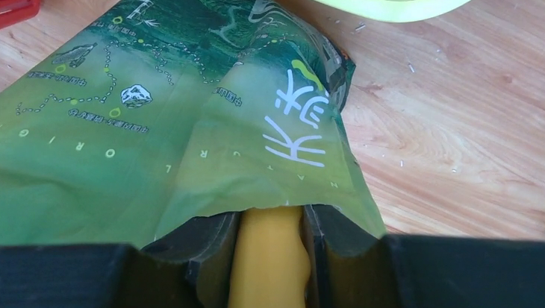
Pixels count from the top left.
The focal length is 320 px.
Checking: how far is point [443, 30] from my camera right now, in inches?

about 10.4 in

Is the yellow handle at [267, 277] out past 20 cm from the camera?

no

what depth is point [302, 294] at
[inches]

about 3.5 in

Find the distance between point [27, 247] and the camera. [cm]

about 3.5 cm

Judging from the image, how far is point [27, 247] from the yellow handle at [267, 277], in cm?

about 6.5 cm

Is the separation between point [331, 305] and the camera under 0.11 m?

yes

